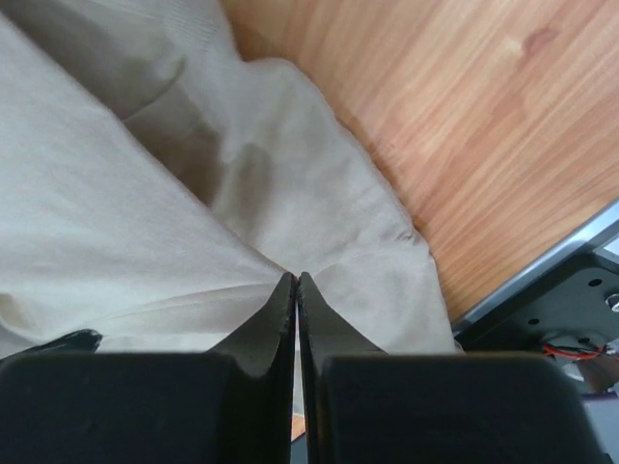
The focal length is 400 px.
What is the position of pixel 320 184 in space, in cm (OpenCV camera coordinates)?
(0.5, -2.1, 17.4)

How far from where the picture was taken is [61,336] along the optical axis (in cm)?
24.9

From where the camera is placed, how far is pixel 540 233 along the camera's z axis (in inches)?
7.88

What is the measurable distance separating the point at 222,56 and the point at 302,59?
1.19 inches

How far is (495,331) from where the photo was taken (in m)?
0.248

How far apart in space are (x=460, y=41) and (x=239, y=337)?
0.407 ft

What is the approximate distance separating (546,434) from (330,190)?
14.9 cm

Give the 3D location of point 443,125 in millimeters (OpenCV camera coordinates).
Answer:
(54, -43, 162)

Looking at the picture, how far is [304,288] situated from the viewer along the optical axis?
12.8cm

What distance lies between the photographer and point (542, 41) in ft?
0.455

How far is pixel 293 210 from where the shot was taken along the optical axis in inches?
7.35

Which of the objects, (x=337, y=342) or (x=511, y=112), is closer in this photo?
(x=337, y=342)

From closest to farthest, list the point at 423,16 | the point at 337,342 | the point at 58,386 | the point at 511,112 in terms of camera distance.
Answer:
the point at 58,386 → the point at 337,342 → the point at 423,16 → the point at 511,112

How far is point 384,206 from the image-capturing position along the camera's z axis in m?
0.175

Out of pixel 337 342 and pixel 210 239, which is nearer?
pixel 337 342

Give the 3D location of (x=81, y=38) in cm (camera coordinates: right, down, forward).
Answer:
(-8.2, -7.0, 14.1)

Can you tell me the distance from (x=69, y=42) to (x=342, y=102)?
0.102 meters

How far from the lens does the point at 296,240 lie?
0.199 metres

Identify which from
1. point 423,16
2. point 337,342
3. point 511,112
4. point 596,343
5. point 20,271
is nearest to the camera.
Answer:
point 337,342

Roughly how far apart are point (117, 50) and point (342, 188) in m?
0.101

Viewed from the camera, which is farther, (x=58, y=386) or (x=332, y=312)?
(x=332, y=312)

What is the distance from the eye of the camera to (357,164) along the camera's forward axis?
0.163 meters

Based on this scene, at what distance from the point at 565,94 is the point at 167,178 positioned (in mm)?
159
